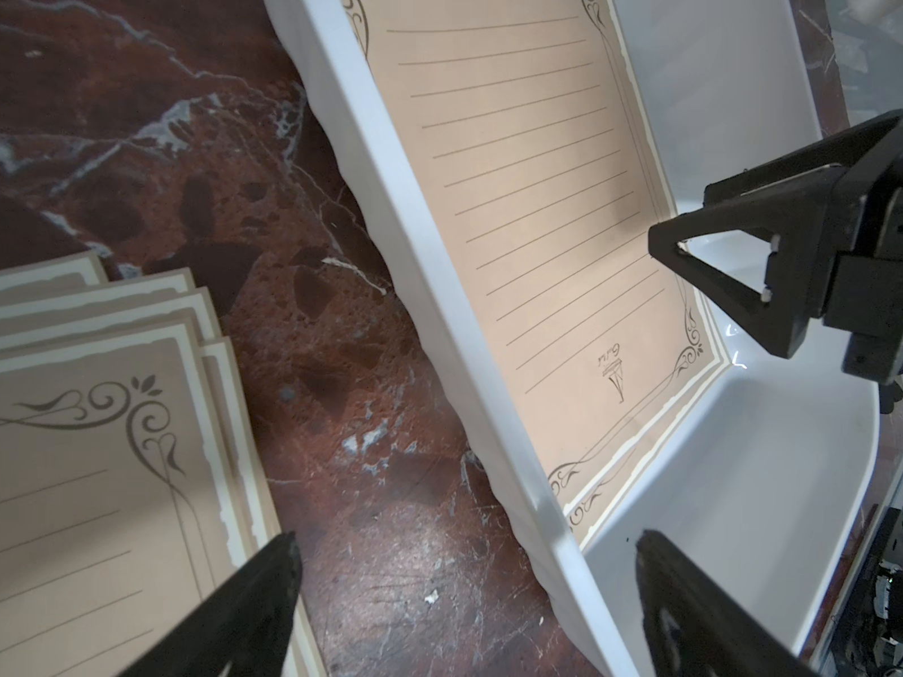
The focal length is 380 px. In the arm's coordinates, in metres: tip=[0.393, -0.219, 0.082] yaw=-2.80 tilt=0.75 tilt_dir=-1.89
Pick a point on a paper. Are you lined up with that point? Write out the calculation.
Paper: at (502, 80)
Where the gripper would land if lowered straight down: (386, 485)
Gap right in the picture ≈ 0.052 m
Gap up in the picture ≈ 0.176 m
Picture right, in the arm's axes = (cos(yaw), sin(yaw)) = (cos(-2.80), sin(-2.80)) = (-0.942, -0.335)
Picture up, in the arm's axes = (-sin(yaw), cos(yaw)) = (0.335, -0.942)
Move = gap right * picture right + gap up * picture up = 0.052 * (-0.942, -0.335) + 0.176 * (0.335, -0.942) = (0.010, -0.183) m
Target = tip + move = (0.393, -0.219) + (0.010, -0.183) = (0.403, -0.402) m
Distance to move = sqrt(0.010^2 + (-0.183)^2) = 0.183 m
Lined up (within 0.02 m)? 0.183 >= 0.02, so no
